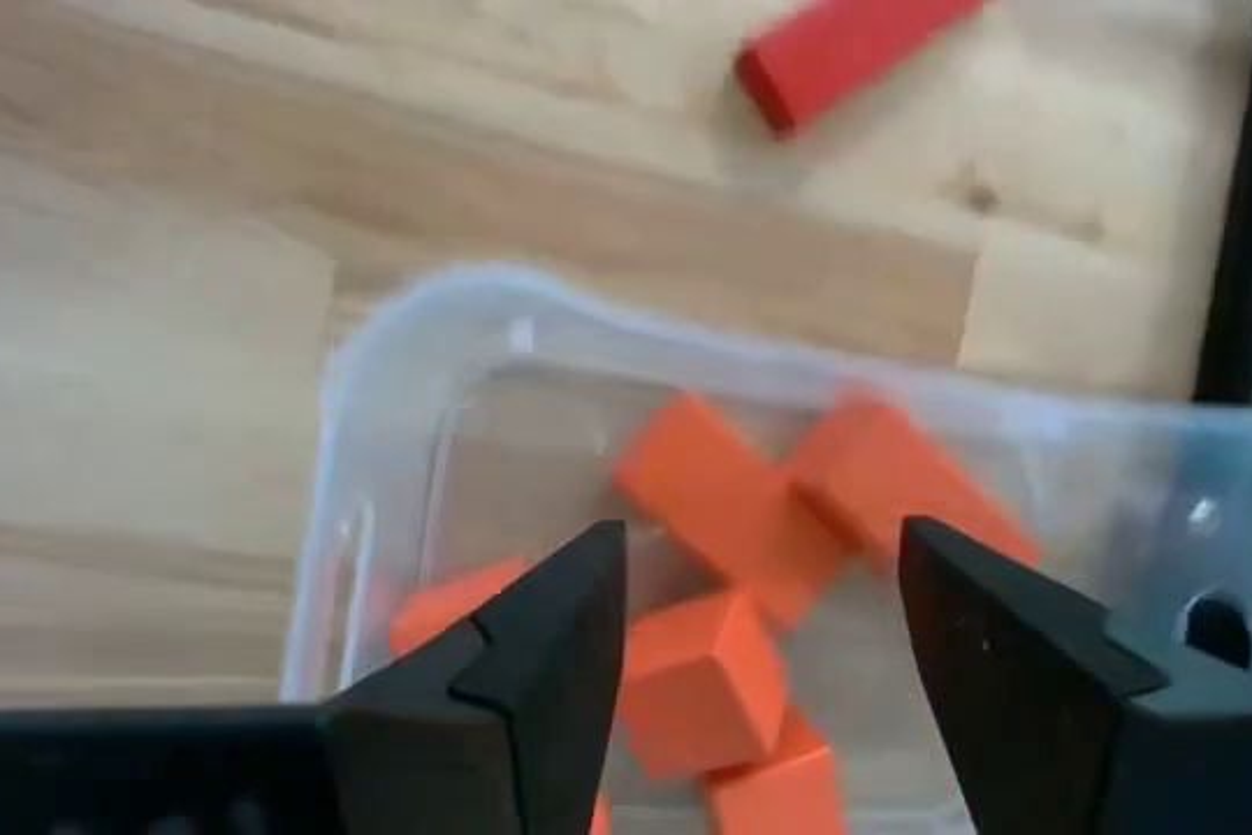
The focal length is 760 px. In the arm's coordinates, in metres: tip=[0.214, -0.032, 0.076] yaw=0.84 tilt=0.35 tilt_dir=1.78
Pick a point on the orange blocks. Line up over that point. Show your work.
Orange blocks: pixel (733, 516)
Spot straight below the gripper: (681, 471)
Gap right in the image: about 0.012 m
Gap up in the image: about -0.011 m
Image right, in the arm's axes = (cos(yaw), sin(yaw)) = (cos(0.84), sin(0.84)) = (0.667, 0.745)
Image up, in the arm's axes = (-sin(yaw), cos(yaw)) = (-0.745, 0.667)
Move = gap right * image right + gap up * image up = 0.012 * (0.667, 0.745) + (-0.011) * (-0.745, 0.667) = (0.016, 0.002) m
Target = tip + move = (0.214, -0.032) + (0.016, 0.002) = (0.230, -0.030) m
Length of the move = sqrt(0.016^2 + 0.002^2) = 0.016 m
Already lined up (within 0.02 m)? 0.016 < 0.02, so yes
